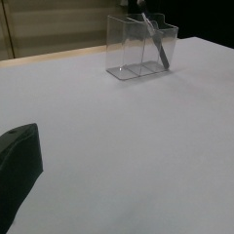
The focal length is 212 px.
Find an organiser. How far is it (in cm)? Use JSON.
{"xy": [139, 46], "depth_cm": 36.5}
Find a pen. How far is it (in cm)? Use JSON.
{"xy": [155, 39], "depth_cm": 37.5}
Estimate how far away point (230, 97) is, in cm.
36.5
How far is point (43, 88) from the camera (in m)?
0.341
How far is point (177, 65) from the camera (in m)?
0.470
